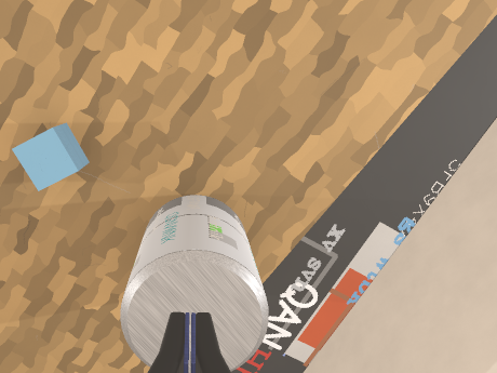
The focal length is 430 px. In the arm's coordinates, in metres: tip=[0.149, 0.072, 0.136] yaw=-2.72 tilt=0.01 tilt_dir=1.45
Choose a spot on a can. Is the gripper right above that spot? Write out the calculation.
Can: at (196, 278)
Where the gripper would land: (193, 188)
Gap right in the image ≈ 0.002 m
Gap up in the image ≈ -0.016 m
Image right, in the arm's axes = (cos(yaw), sin(yaw)) = (cos(-2.72), sin(-2.72)) = (-0.912, -0.409)
Image up, in the arm's axes = (-sin(yaw), cos(yaw)) = (0.409, -0.912)
Move = gap right * image right + gap up * image up = 0.002 * (-0.912, -0.409) + (-0.016) * (0.409, -0.912) = (-0.008, 0.014) m
New position = tip + move = (0.149, 0.072) + (-0.008, 0.014) = (0.141, 0.086) m
Distance to move = sqrt((-0.008)^2 + 0.014^2) = 0.016 m
Lined up (within 0.02 m)? 0.016 < 0.02, so yes
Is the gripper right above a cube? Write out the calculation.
Cube: at (51, 156)
Where the gripper would land: (193, 188)
Gap right in the image ≈ -0.087 m
Gap up in the image ≈ 0.026 m
Image right, in the arm's axes = (cos(yaw), sin(yaw)) = (cos(-2.72), sin(-2.72)) = (-0.912, -0.409)
Image up, in the arm's axes = (-sin(yaw), cos(yaw)) = (0.409, -0.912)
Move = gap right * image right + gap up * image up = -0.087 * (-0.912, -0.409) + 0.026 * (0.409, -0.912) = (0.090, 0.012) m
New position = tip + move = (0.149, 0.072) + (0.090, 0.012) = (0.239, 0.084) m
Distance to move = sqrt(0.090^2 + 0.012^2) = 0.091 m
Lined up (within 0.02 m)? 0.091 >= 0.02, so no
